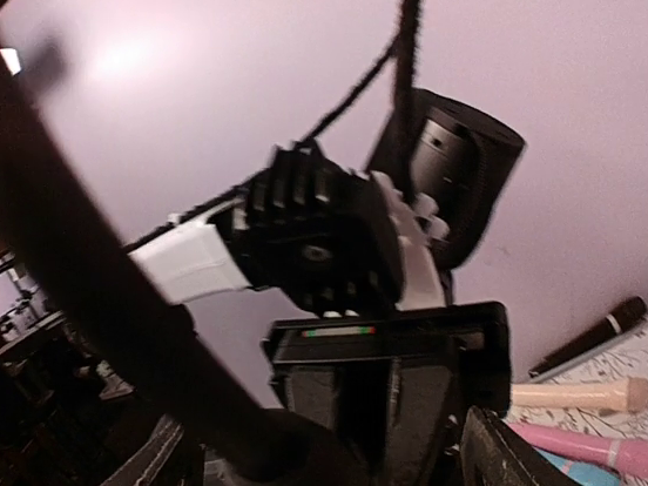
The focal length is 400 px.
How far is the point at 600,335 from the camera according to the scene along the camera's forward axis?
548 mm

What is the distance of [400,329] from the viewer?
0.499ft

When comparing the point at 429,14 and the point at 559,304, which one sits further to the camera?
the point at 559,304

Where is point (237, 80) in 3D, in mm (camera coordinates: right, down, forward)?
(-113, -212, 485)

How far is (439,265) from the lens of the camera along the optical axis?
0.640ft

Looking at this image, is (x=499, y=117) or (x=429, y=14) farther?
(x=499, y=117)

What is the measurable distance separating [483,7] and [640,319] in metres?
0.55

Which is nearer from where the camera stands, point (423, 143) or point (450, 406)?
point (450, 406)

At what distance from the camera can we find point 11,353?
64.7 cm

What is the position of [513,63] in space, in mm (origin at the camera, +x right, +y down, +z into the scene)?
(249, -233, 447)

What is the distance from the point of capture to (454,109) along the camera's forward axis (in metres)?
0.18

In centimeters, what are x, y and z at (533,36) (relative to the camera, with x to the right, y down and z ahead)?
(27.8, -27.1, 43.1)

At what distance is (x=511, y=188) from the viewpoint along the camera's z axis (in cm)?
50.7

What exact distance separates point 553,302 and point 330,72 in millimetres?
483

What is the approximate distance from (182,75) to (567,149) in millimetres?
542

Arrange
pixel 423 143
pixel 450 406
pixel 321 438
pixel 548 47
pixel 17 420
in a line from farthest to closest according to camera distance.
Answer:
pixel 17 420, pixel 548 47, pixel 423 143, pixel 450 406, pixel 321 438

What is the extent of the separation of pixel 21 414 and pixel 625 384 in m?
3.17

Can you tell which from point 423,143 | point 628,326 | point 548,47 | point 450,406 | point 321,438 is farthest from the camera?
point 628,326

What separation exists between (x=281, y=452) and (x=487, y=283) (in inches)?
21.91

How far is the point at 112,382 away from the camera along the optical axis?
113.7 cm

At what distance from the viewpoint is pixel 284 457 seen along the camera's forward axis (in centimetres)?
6.4

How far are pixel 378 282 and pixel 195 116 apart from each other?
18.59 inches

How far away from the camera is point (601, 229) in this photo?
51.3cm
